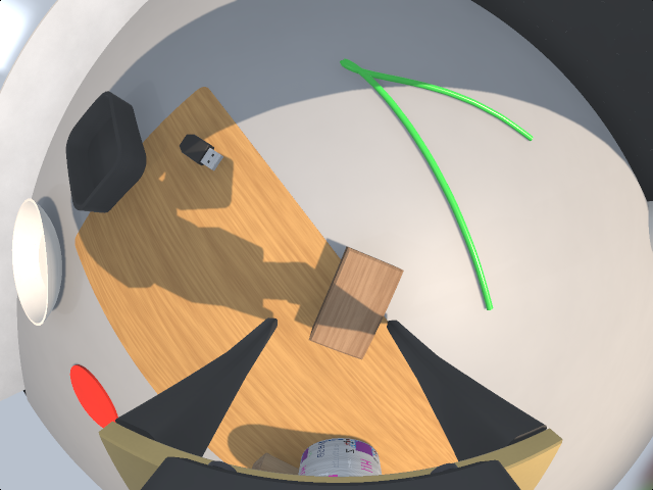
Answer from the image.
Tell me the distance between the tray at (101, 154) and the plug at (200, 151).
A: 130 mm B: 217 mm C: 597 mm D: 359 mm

A

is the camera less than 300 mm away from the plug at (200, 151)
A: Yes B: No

A

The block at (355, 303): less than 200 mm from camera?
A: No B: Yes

B

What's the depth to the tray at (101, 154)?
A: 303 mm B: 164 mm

B

